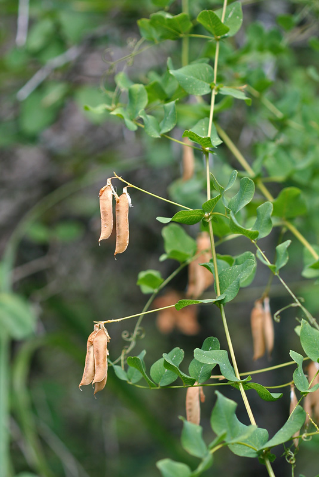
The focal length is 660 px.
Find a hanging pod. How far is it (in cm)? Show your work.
Position in the image: (122, 222)
Edges: (120, 253), (124, 187)
Span in the image = √((124 − 120)² + (253 − 187)²) = 66 px
Real span ≈ 3.0 cm
Distance = focal length × real span ÷ span in the image = 660 × 3.0 ÷ 66 = 30.0 cm
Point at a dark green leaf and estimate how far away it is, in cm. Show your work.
Position in the image: (287, 429)
Edges: (261, 449), (304, 411)
Span in the image = √((304 − 261)² + (449 − 411)²) = 57 px
Real span ≈ 2.4 cm
Distance = focal length × real span ÷ span in the image = 660 × 2.4 ÷ 57 = 27.8 cm
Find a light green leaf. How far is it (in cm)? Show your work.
Position in the image: (236, 428)
Edges: (215, 404), (257, 456)
Span in the image = √((257 − 215)² + (456 − 404)²) = 67 px
Real span ≈ 2.7 cm
Distance = focal length × real span ÷ span in the image = 660 × 2.7 ÷ 67 = 26.6 cm
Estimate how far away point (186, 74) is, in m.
0.34
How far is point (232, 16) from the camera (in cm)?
36.5
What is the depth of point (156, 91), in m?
0.37
